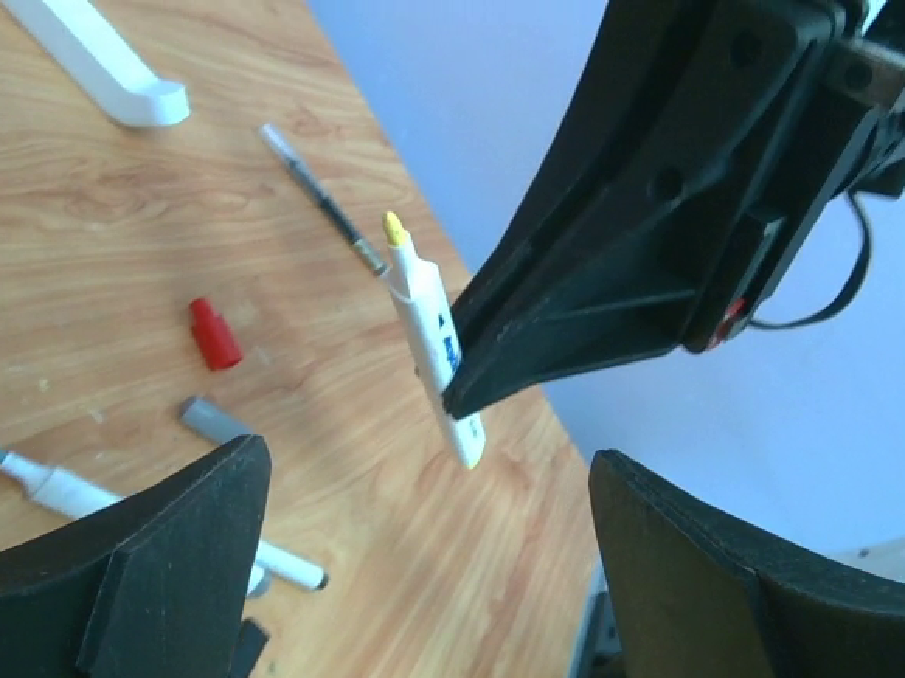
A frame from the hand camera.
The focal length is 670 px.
The approach depth from the fingertips to the white pen @ (410, 278) is about 31 mm.
Lining my fingers up with the white pen @ (410, 278) takes a sideways move of 4 mm left.
